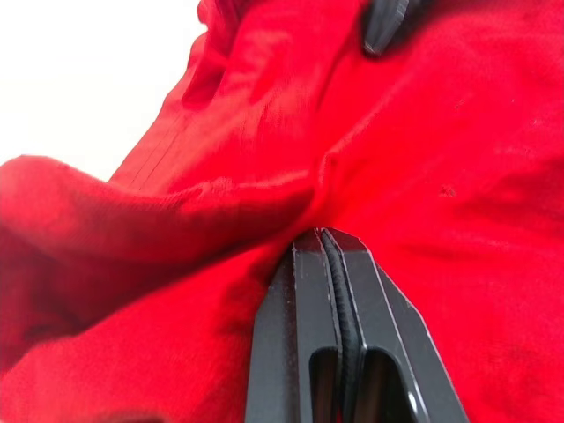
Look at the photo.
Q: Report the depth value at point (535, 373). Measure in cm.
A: 7.3 cm.
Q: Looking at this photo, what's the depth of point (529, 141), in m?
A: 0.101 m.
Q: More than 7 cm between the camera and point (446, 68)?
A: Yes.
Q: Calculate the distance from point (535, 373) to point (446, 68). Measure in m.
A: 0.094 m.
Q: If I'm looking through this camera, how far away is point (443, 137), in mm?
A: 107 mm.
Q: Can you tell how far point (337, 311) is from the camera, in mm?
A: 62 mm.
